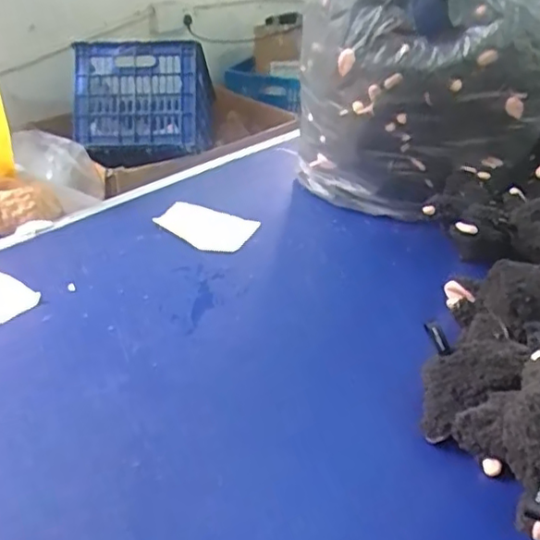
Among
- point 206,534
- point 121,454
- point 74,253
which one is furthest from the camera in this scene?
point 74,253

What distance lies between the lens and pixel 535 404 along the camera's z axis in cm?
40.0

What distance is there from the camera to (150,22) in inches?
79.71

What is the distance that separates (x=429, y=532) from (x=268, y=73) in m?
2.11

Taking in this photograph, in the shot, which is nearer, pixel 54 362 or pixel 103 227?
pixel 54 362

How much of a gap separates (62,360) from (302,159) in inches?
18.70

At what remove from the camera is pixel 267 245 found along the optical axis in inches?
29.70

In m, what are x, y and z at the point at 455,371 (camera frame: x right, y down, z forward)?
(0.149, 0.081, 0.503)

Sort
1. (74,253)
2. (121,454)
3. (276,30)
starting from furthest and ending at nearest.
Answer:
(276,30) → (74,253) → (121,454)

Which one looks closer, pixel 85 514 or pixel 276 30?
pixel 85 514

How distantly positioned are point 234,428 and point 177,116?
4.464 ft

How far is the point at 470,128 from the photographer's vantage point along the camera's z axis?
74.3 centimetres

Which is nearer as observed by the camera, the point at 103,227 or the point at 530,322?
the point at 530,322

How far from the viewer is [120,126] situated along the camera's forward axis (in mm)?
1693

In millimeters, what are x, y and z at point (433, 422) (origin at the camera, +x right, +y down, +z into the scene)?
(127, 118, 490)

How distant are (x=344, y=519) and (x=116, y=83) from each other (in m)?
1.44

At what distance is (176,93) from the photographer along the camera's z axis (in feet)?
5.49

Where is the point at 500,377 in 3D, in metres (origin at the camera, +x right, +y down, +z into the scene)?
(0.179, 0.083, 0.486)

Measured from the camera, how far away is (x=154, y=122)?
1722 mm

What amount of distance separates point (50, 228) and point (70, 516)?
41.0cm

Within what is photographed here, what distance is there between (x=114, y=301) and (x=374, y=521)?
13.45 inches

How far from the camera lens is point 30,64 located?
1651 mm

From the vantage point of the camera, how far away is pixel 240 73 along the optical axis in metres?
2.30
